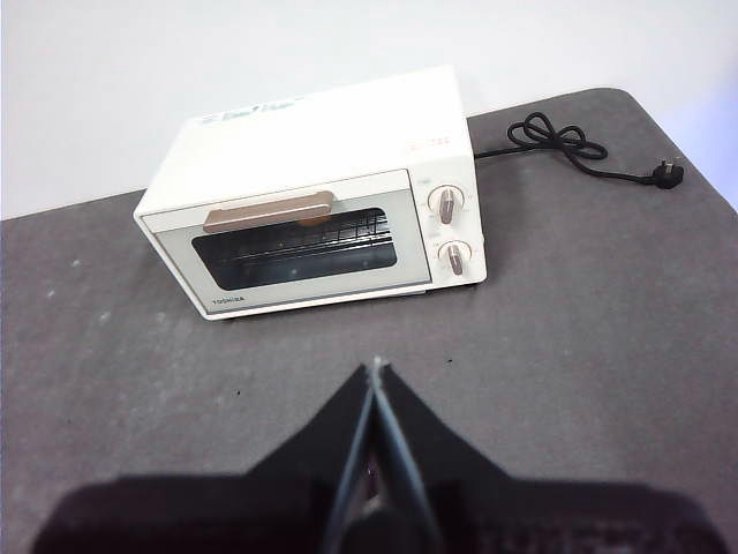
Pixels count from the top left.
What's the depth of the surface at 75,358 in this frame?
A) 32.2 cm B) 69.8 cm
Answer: B)
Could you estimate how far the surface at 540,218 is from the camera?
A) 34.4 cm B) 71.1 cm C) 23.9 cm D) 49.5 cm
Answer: B)
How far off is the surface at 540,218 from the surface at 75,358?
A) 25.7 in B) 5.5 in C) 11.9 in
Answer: A)
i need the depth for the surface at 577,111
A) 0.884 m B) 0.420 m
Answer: A)
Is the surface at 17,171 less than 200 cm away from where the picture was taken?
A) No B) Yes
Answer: B)
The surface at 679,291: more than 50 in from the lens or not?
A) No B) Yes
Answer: A)
